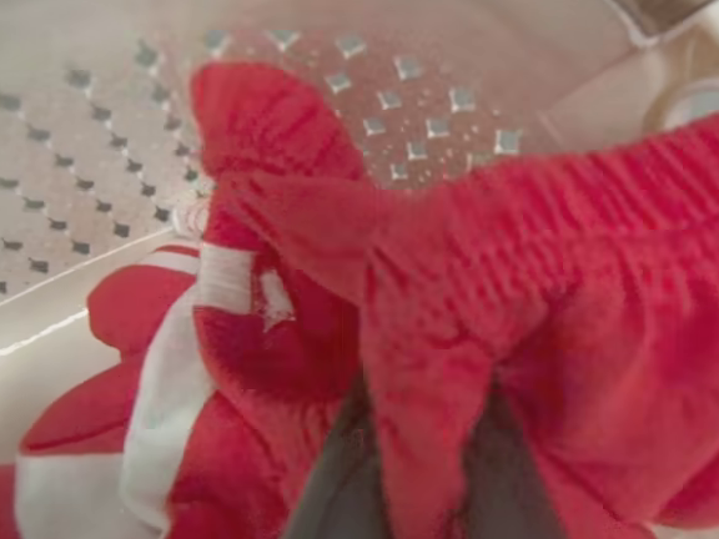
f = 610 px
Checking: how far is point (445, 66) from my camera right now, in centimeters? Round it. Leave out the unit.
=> 14
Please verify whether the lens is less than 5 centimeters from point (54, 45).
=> no
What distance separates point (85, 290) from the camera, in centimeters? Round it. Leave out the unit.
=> 21
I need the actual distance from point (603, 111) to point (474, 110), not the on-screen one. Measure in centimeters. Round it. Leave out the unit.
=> 3
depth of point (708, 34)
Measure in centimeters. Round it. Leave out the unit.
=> 10
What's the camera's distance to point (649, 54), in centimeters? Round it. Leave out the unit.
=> 11
